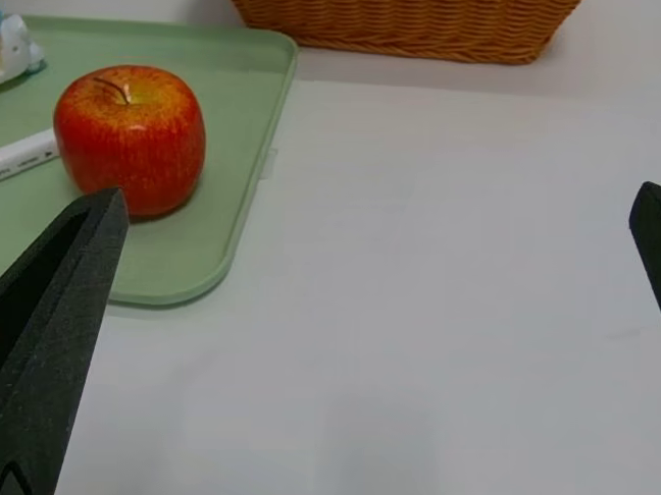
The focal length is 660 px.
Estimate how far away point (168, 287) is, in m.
0.338
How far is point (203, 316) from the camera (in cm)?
32.7
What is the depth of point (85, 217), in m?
0.106
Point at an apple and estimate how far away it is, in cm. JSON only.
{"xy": [130, 136], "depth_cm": 32.3}
